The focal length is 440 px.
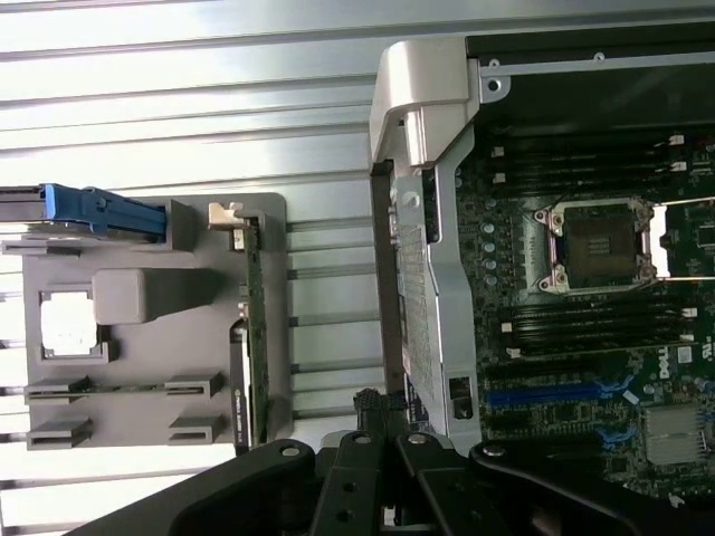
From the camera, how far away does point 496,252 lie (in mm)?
353

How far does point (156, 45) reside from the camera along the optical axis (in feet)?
1.199

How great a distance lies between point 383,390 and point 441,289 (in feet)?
0.627

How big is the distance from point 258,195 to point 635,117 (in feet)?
0.960

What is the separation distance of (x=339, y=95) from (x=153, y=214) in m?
0.177

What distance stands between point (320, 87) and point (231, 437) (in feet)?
0.985

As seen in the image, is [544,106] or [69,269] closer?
[544,106]

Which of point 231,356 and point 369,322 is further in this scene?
point 369,322

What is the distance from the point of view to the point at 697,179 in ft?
1.168

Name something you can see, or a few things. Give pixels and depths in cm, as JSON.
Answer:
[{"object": "tray", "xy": [144, 295], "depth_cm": 22.6}, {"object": "case", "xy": [430, 280], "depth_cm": 21.2}, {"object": "gpu", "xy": [253, 335], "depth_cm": 29.5}]

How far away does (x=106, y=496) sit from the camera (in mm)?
374

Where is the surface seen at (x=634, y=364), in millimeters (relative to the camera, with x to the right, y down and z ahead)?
(228, 75, 358)

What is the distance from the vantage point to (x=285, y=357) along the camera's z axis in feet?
1.207

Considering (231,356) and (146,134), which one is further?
(146,134)

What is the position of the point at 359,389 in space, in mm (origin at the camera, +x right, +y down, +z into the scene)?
(2, 98, 372)

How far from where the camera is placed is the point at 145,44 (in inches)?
14.38

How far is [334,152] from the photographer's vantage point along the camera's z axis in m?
0.368

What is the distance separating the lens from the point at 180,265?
36.3cm
